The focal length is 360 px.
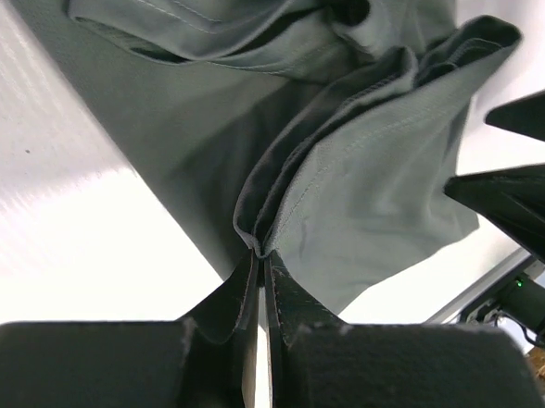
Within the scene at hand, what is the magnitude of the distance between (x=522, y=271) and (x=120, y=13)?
62.6cm

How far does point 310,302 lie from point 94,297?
146 mm

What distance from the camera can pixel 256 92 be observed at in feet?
0.597

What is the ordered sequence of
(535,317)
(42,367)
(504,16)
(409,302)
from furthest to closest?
1. (535,317)
2. (409,302)
3. (504,16)
4. (42,367)

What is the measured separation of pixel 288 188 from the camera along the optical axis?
196 mm

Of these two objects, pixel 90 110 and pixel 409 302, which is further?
pixel 409 302

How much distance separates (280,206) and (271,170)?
20mm

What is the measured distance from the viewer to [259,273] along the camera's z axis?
11.3cm

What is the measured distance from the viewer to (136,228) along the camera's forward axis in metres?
0.181

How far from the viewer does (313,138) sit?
0.195 metres

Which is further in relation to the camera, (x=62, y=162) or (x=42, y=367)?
(x=62, y=162)

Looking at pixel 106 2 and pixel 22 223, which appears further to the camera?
pixel 22 223

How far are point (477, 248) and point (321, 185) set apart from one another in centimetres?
31.9

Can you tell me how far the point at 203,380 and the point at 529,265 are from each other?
0.653m

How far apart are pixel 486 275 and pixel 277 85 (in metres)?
0.467

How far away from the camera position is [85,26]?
129 millimetres

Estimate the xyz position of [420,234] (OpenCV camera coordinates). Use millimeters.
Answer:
(127, 27, 317)

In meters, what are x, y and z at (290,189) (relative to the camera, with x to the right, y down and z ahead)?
(0.008, -0.008, 0.195)

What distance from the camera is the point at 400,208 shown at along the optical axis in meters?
0.280

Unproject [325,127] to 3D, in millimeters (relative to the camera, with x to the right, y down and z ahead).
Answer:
(27, -40, 193)

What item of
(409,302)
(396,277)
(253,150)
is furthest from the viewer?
(409,302)

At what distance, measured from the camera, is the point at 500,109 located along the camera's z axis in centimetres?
26.7

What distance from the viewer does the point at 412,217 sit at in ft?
0.961
